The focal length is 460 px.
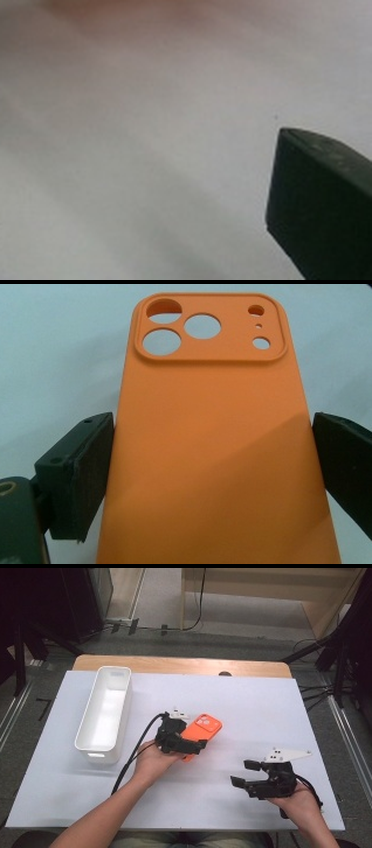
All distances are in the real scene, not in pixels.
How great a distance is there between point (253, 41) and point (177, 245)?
0.10 metres

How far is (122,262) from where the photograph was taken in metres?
0.16

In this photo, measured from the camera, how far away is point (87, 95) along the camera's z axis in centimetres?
20.3

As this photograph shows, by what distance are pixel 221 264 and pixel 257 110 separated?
0.210ft

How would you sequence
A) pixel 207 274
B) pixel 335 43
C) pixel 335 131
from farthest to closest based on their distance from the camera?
pixel 335 43
pixel 335 131
pixel 207 274

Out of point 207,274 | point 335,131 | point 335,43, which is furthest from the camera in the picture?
point 335,43

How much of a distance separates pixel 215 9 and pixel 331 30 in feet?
0.17

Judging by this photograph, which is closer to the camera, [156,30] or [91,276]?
[91,276]

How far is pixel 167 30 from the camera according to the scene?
220 millimetres

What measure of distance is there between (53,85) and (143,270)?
0.331 feet

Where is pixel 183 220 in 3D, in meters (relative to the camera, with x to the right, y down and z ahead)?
(-0.001, 0.029, 0.165)

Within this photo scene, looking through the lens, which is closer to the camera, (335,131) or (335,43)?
(335,131)

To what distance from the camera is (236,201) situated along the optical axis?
167 millimetres

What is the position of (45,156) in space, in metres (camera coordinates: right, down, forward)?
(-0.060, 0.007, 0.187)

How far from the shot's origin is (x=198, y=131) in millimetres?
186

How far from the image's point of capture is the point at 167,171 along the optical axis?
0.581 ft

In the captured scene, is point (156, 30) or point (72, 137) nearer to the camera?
point (72, 137)

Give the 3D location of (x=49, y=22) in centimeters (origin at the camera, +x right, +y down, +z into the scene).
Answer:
(-7.2, -6.2, 23.5)

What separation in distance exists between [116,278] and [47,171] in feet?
0.18

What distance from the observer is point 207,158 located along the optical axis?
17.8 centimetres

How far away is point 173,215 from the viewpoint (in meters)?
0.17

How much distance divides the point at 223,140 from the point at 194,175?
0.02m

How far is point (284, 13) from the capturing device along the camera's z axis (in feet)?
0.71
